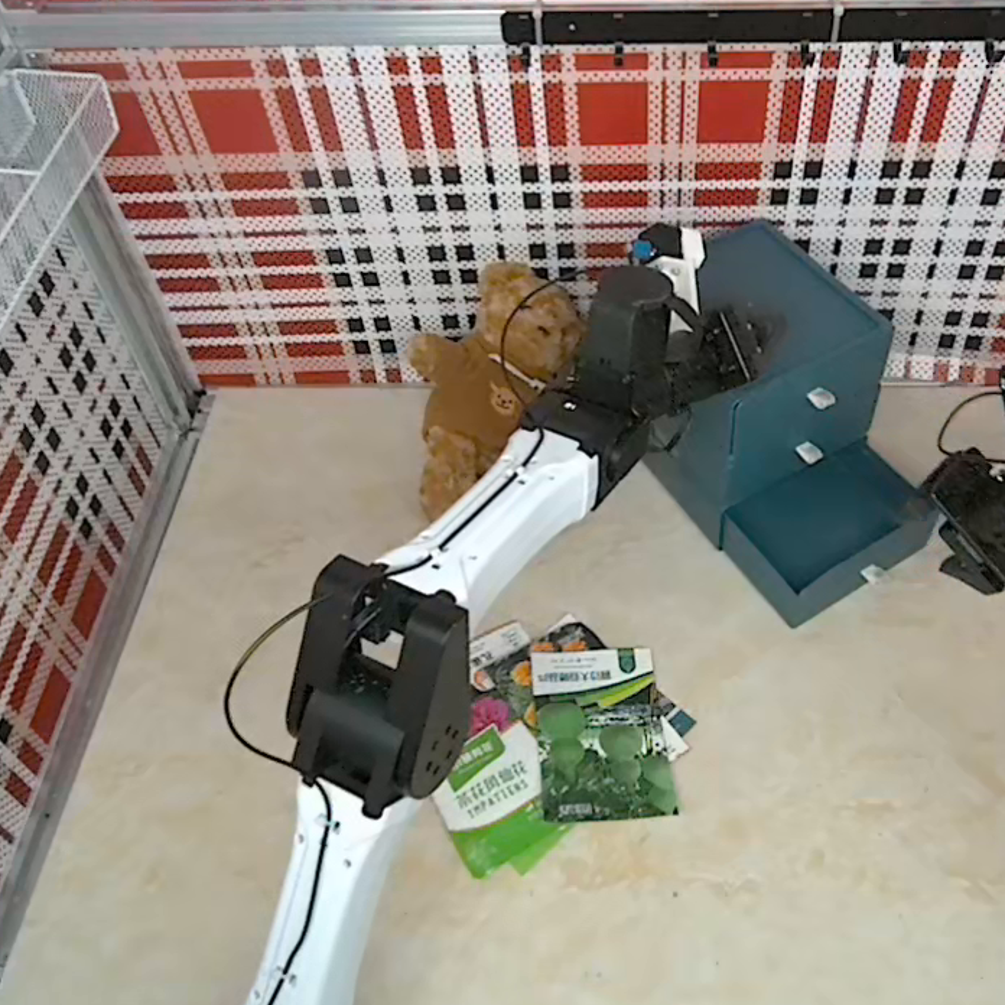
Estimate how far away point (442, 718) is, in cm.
60.2
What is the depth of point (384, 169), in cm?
106.4
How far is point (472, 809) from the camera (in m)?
0.90
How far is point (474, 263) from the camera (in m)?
1.17
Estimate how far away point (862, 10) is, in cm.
90.9
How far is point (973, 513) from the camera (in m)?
0.83
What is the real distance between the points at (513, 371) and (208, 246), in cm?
35.4
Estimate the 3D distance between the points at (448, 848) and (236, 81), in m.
0.72
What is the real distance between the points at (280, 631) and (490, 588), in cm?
13.6
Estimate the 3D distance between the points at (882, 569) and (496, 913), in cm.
47.9
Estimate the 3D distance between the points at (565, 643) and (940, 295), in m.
0.59
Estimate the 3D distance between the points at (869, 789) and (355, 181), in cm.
77.2
